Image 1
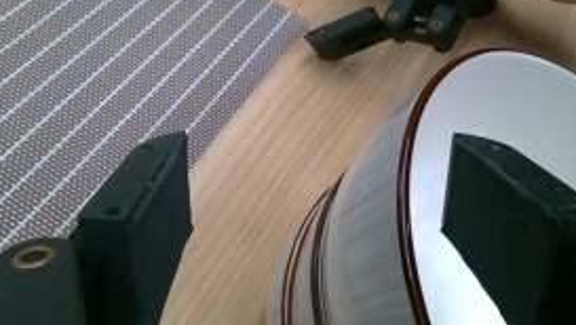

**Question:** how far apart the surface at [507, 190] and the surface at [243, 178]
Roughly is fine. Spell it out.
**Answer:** fourteen centimetres

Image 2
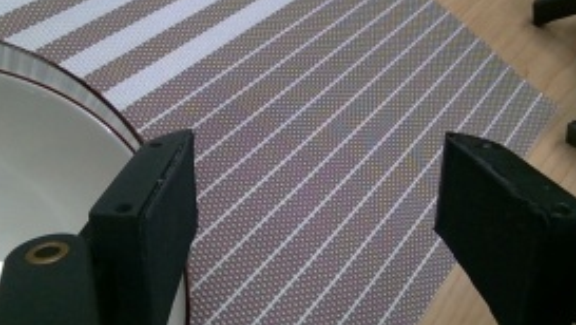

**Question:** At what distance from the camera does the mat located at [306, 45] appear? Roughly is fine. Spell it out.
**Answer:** twenty-four centimetres

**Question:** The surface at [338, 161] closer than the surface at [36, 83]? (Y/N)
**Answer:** N

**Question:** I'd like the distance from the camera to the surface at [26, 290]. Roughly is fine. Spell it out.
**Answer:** six centimetres

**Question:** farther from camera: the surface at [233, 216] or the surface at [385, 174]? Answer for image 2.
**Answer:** the surface at [385, 174]

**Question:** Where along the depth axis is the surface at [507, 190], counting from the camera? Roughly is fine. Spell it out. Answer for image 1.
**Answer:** eight centimetres

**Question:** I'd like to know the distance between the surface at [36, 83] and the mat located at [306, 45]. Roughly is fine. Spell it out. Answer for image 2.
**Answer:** thirteen centimetres

